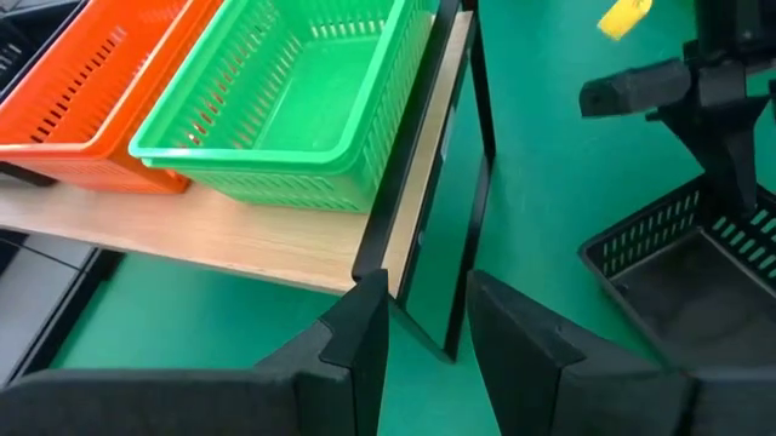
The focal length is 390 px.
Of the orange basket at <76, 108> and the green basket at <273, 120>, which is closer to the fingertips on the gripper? the green basket
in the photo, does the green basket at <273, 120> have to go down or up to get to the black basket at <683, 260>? down
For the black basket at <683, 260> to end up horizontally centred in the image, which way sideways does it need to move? left
